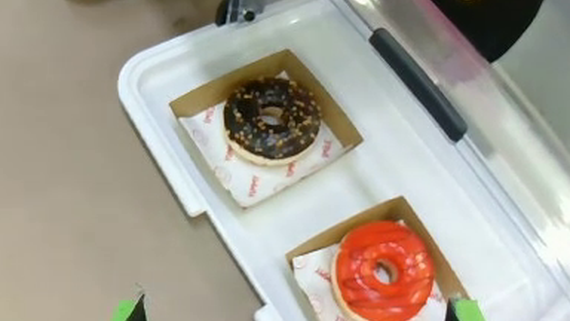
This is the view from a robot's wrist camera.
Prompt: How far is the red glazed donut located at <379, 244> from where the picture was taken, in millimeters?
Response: Around 457 millimeters.

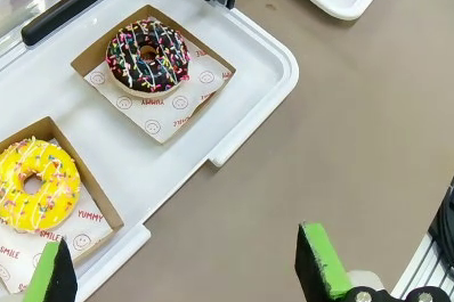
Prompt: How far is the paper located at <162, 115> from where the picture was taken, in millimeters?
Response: Around 465 millimeters.

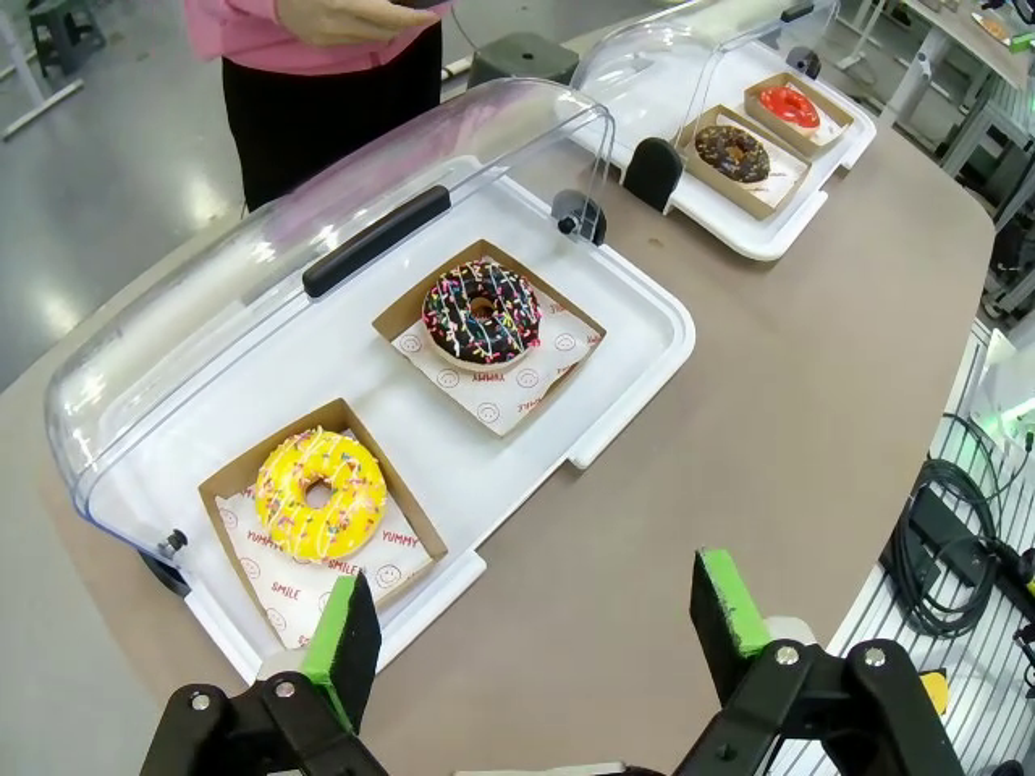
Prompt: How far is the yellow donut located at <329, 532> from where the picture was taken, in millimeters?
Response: Around 371 millimeters.

